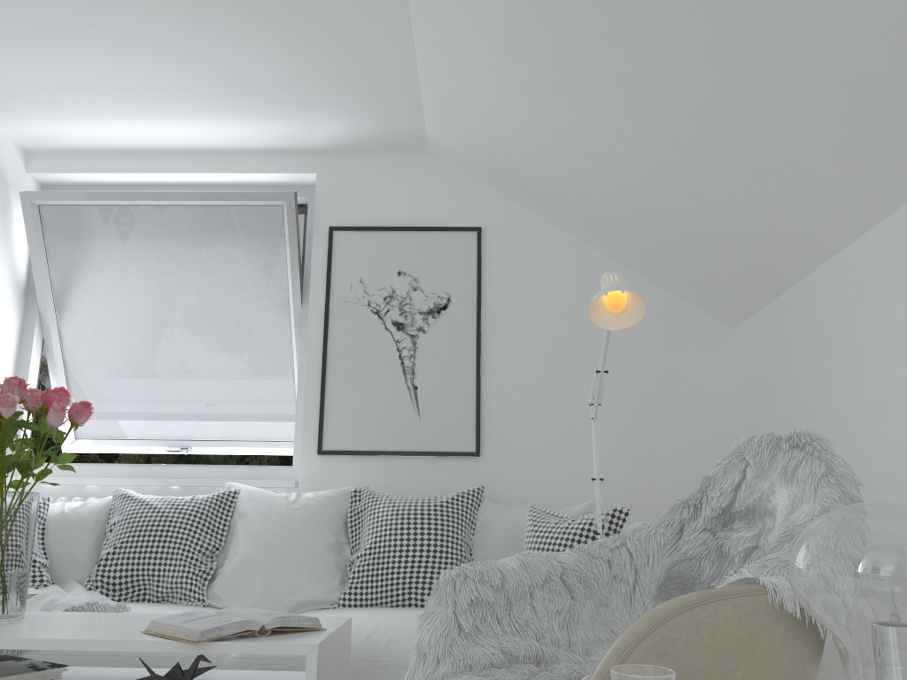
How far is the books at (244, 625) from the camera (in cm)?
180.1
